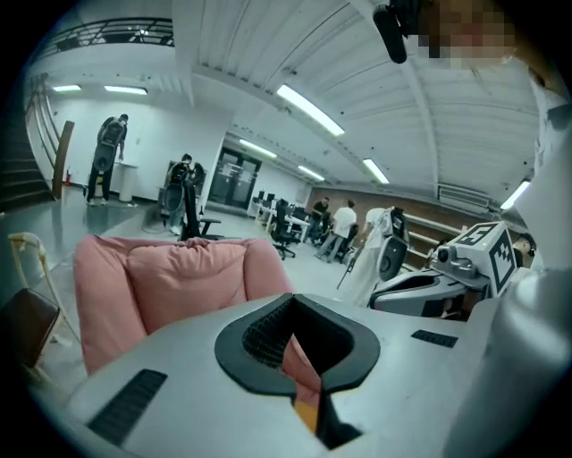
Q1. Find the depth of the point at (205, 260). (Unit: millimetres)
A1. Around 339 mm.

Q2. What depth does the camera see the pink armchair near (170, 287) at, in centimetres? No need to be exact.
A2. Around 25 cm.

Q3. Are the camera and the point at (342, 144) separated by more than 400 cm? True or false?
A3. False.

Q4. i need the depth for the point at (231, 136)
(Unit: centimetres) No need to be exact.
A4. Around 336 cm.

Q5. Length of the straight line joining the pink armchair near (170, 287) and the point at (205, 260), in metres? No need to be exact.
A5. Around 0.12 m.

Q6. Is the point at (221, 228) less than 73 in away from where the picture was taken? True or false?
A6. False.

